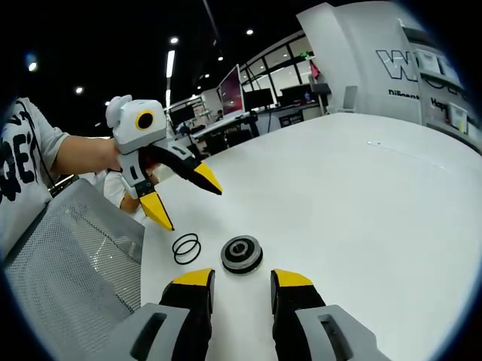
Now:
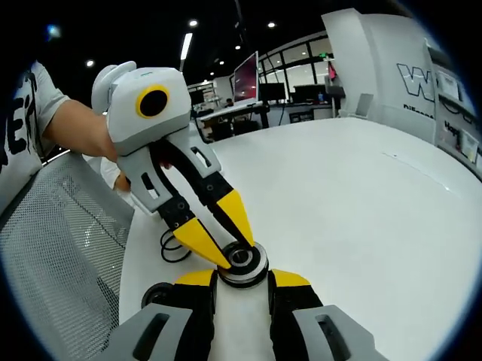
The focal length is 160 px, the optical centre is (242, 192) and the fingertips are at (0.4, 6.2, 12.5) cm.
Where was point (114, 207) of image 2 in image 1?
[125, 225]
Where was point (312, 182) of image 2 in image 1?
[301, 181]
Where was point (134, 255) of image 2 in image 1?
[150, 265]
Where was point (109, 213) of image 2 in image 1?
[121, 231]
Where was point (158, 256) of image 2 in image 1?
[171, 261]
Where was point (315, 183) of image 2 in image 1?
[304, 182]
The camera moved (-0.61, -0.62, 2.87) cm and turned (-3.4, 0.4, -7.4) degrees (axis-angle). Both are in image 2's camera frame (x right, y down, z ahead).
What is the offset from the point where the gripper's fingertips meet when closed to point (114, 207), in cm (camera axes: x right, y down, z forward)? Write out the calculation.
In image 1: (125, 225)
Lens distortion: too large to triangulate
Estimated depth ≈ 22.8 cm
Right of the camera ≈ -23.9 cm
Down from the camera ≈ 2.8 cm
From the fingertips = (right, down, depth) − fingertips = (-23.9, 2.8, 22.8) − (0.4, 6.2, 12.5) = (-24.3, -3.4, 10.3) cm
Is that point where the fingertips would close? no
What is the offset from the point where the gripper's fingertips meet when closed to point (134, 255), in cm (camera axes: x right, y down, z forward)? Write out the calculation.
In image 1: (150, 265)
Lens distortion: too large to triangulate
Estimated depth ≈ 15.7 cm
Right of the camera ≈ -13.7 cm
Down from the camera ≈ 8.0 cm
From the fingertips = (right, down, depth) − fingertips = (-13.7, 8.0, 15.7) − (0.4, 6.2, 12.5) = (-14.1, 1.8, 3.2) cm
Is that point where the fingertips would close? no
